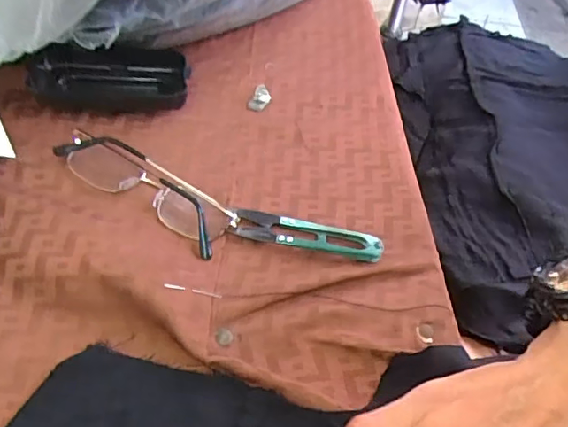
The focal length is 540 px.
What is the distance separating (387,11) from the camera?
4.788 feet

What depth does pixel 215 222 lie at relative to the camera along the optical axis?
0.359 meters

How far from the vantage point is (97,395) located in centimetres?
27.9

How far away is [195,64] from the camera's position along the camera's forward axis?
44.2cm

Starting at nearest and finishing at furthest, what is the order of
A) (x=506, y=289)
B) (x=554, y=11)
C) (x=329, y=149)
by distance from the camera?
(x=329, y=149)
(x=506, y=289)
(x=554, y=11)

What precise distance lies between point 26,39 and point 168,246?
157mm

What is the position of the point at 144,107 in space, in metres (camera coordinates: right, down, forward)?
(-0.107, -0.081, 0.412)

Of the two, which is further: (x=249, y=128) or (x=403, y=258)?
(x=249, y=128)

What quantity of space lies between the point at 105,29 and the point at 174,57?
0.074 metres

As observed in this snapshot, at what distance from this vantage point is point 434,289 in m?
0.341

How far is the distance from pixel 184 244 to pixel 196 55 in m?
0.189

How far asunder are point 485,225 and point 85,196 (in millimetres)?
346

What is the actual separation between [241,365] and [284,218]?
0.107 m

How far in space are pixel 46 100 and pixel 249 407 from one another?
0.267 metres

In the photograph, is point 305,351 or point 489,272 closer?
point 305,351

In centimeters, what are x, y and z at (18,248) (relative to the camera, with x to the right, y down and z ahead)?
(-15.8, 2.1, 31.8)

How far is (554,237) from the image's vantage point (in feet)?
1.543

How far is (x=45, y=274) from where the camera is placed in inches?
12.13

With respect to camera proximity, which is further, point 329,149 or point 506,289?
point 506,289

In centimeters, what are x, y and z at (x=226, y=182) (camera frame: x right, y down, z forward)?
(-4.1, -2.2, 37.9)

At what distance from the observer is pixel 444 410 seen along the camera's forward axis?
0.735 feet

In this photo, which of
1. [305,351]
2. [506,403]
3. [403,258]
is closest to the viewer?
[506,403]

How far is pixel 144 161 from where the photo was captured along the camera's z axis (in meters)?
0.356
